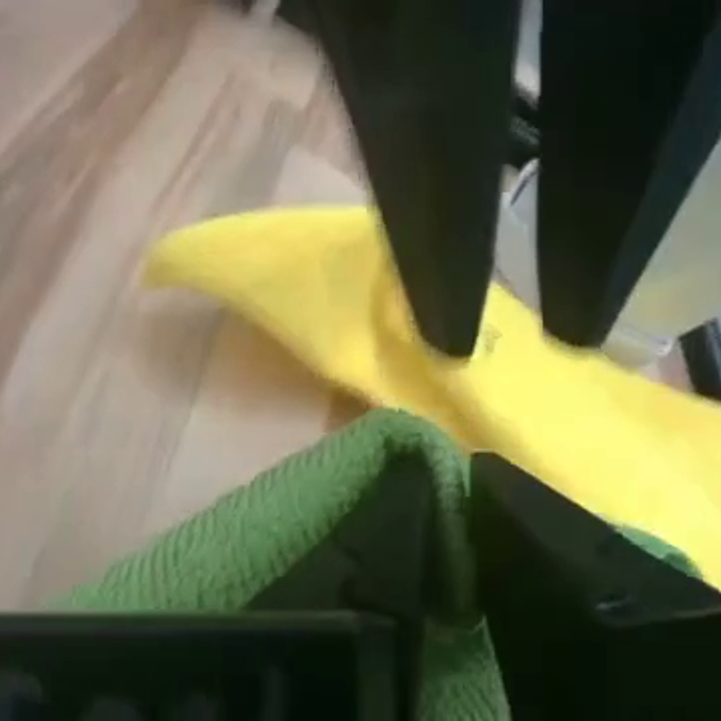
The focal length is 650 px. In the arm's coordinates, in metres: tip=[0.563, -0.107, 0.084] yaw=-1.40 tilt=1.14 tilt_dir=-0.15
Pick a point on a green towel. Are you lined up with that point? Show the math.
Green towel: at (379, 439)
Going straight down, the gripper lands at: (226, 618)
Gap right in the image ≈ -0.016 m (measured in the arm's xy plane; from this camera angle, the point appears right of the landing spot)
Gap up in the image ≈ -0.001 m
Image right, in the arm's axes = (cos(yaw), sin(yaw)) = (cos(-1.40), sin(-1.40)) = (0.170, -0.985)
Image up, in the arm's axes = (-sin(yaw), cos(yaw)) = (0.985, 0.170)
Move = gap right × image right + gap up × image up = -0.016 × (0.170, -0.985) + (-0.001) × (0.985, 0.170) = (-0.004, 0.016) m
Goal = tip + move = (0.563, -0.107) + (-0.004, 0.016) = (0.559, -0.091) m
Length of the move = √((-0.004)² + 0.016²) = 0.016 m
Lined up (within 0.02 m)? 0.016 < 0.02, so yes
